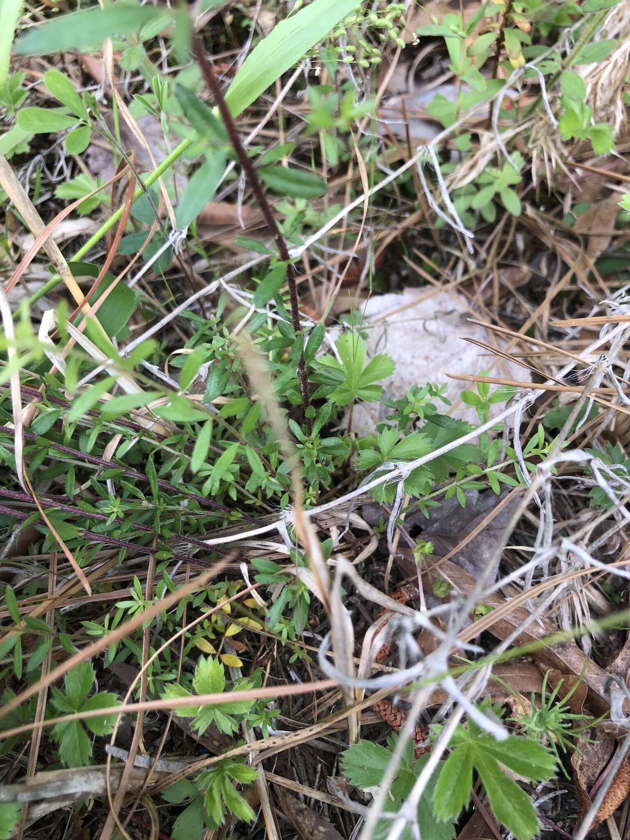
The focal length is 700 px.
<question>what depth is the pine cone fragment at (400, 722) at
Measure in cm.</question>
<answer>27.4 cm.</answer>
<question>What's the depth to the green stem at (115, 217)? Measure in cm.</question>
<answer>29.9 cm.</answer>
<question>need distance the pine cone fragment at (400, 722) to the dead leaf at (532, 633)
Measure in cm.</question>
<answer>6.6 cm.</answer>
